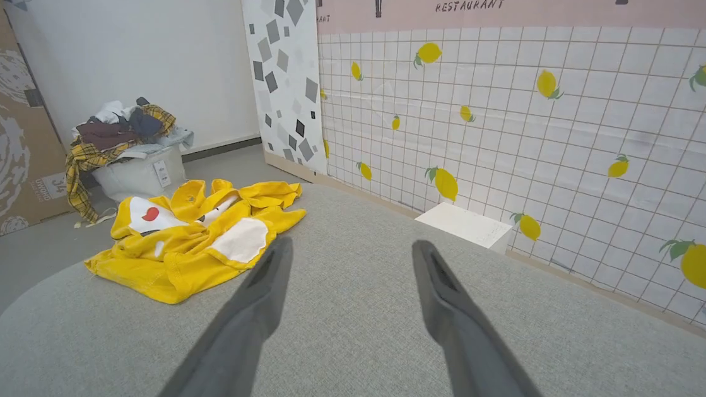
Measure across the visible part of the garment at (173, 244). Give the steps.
Physical size ~ 29.2 cm
Edge pixels: (87, 268), (301, 209)
Size in pixels = sqrt((301 - 87)**2 + (268 - 209)**2) = 222 px
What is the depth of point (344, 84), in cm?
111.8
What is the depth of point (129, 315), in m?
0.318
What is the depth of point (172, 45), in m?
1.614
